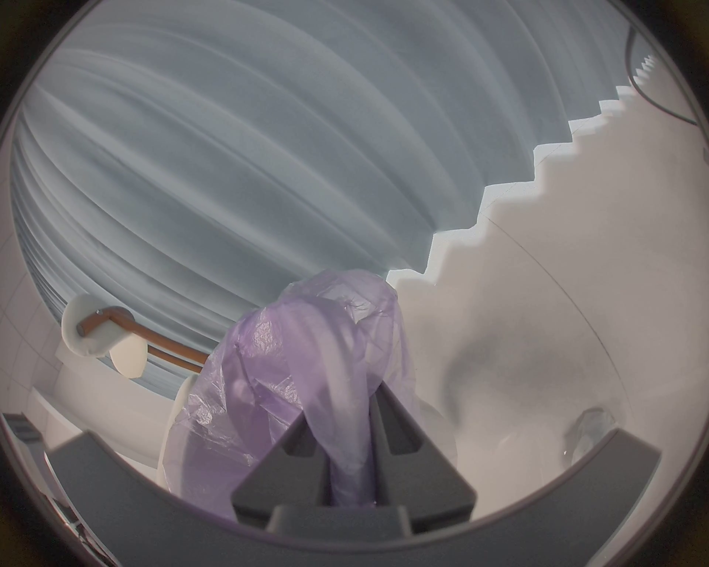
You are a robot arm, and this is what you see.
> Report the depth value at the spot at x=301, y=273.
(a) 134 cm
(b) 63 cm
(b) 63 cm
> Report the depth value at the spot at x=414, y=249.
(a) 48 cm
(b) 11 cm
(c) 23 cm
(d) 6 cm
(a) 48 cm
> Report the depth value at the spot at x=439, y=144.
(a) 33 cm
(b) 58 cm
(a) 33 cm
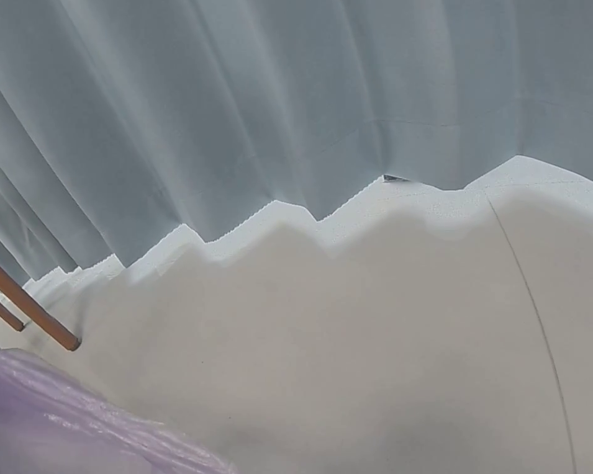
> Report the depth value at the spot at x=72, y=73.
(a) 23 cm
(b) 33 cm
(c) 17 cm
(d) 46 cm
(d) 46 cm
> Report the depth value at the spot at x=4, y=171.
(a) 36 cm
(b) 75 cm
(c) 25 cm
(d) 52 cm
(d) 52 cm
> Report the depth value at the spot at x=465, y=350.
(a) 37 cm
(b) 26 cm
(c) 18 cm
(b) 26 cm
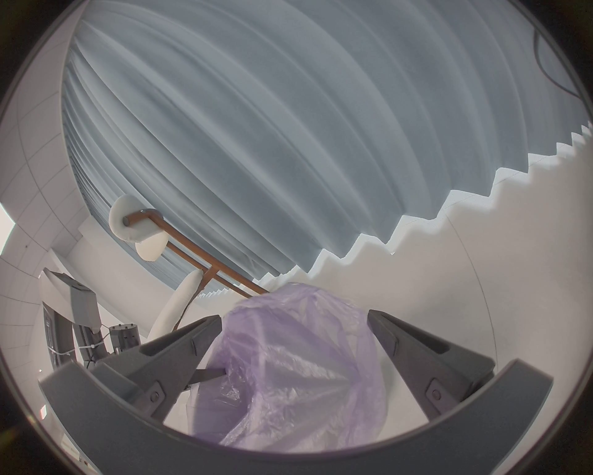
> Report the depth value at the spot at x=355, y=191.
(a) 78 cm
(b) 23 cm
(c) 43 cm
(c) 43 cm
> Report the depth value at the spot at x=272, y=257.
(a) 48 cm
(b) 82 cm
(b) 82 cm
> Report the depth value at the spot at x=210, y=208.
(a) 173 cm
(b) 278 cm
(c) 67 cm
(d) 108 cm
(c) 67 cm
